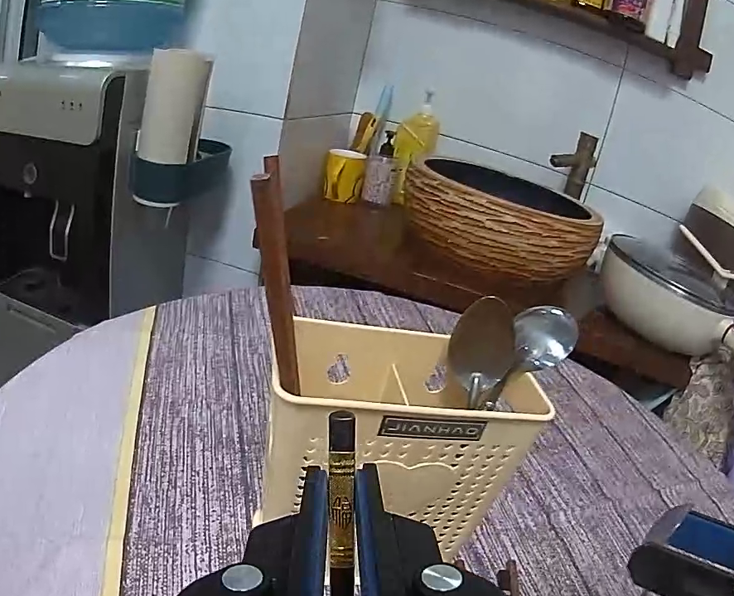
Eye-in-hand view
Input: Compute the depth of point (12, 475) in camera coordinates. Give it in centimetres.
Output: 28.0
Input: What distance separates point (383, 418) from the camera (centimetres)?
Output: 21.8
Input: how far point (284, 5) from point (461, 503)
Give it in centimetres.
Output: 79.4
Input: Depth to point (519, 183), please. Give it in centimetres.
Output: 104.6
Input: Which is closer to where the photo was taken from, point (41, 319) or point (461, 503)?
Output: point (461, 503)
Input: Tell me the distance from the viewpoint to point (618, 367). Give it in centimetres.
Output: 77.7
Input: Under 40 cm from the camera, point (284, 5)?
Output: No.
